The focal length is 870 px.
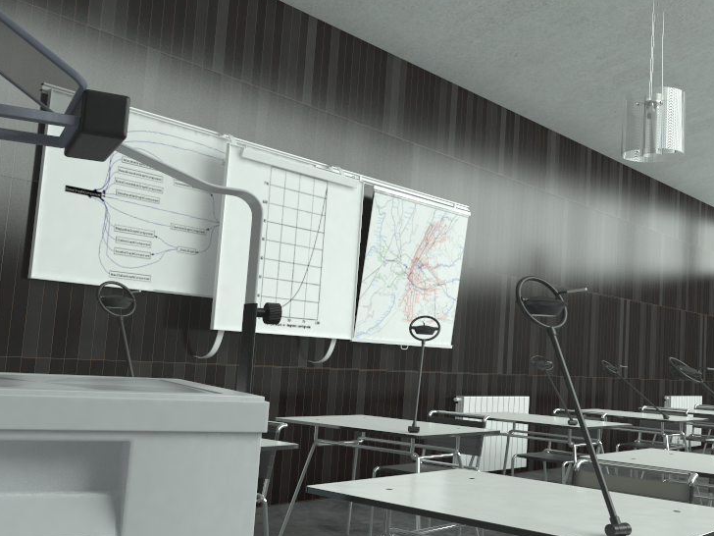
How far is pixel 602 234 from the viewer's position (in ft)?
30.1

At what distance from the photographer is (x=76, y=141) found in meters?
1.35

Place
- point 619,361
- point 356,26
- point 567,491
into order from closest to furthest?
point 567,491 < point 356,26 < point 619,361

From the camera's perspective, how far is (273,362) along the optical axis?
5563mm

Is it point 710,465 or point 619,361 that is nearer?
point 710,465

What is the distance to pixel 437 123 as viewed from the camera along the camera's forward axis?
700 cm

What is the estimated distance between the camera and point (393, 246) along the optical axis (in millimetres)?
6301

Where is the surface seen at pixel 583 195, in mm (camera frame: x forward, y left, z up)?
(8876, -2317, 739)

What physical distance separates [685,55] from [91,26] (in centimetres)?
503

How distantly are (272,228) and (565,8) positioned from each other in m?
2.86

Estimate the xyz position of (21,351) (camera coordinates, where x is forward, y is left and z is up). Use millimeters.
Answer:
(4294, 1647, -411)

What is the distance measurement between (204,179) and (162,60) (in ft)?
2.33

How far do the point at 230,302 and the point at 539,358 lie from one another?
4.01 m

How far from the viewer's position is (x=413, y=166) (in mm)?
6733

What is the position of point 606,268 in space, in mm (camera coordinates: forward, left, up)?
(9240, -2666, -5)

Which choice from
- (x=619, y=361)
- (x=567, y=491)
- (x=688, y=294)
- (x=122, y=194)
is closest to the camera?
(x=567, y=491)

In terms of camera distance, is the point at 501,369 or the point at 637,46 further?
the point at 501,369

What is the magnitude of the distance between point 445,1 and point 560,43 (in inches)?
50.2

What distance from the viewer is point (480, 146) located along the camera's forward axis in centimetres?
746

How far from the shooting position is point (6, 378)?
136 centimetres

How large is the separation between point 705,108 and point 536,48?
260 centimetres

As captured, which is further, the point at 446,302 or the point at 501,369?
the point at 501,369

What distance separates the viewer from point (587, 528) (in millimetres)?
1837
